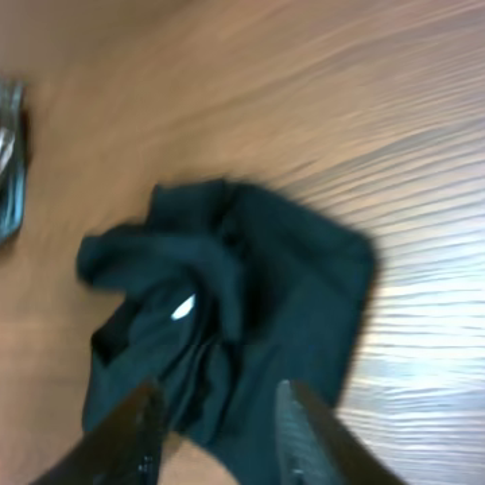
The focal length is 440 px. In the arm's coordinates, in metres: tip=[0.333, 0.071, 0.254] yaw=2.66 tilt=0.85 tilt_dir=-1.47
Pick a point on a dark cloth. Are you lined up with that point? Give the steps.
Dark cloth: at (256, 248)
Where the gripper would land if it went straight down: (217, 401)
Offset right in the picture ≈ -0.121 m (measured parallel to the ground, though from here the point appears right of the landing spot)
Offset up in the picture ≈ 0.100 m
Picture right, in the arm's axes = (cos(yaw), sin(yaw)) = (cos(2.66), sin(2.66)) = (-0.886, 0.463)
Picture up, in the arm's axes = (-sin(yaw), cos(yaw)) = (-0.463, -0.886)
Move = offset right × picture right + offset up × picture up = -0.121 × (-0.886, 0.463) + 0.100 × (-0.463, -0.886) = (0.061, -0.145) m
Target = tip + move = (0.333, 0.071) + (0.061, -0.145) = (0.394, -0.074) m
Distance to move = √(0.061² + (-0.145)²) = 0.157 m
Lined up (within 0.02 m)? 0.157 ≥ 0.02, so no
